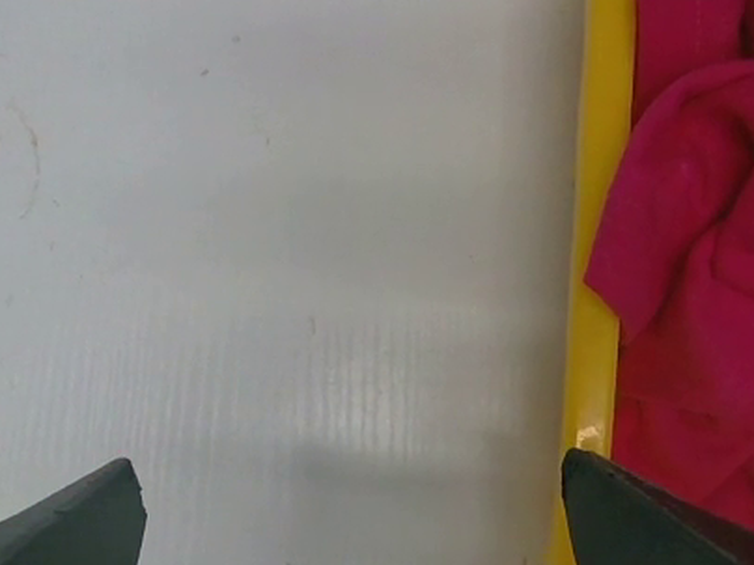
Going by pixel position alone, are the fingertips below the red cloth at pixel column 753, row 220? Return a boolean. True.
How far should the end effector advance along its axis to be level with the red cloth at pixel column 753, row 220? About 0.058 meters along the axis.
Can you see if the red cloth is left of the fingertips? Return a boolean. False
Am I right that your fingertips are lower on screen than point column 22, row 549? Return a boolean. False.
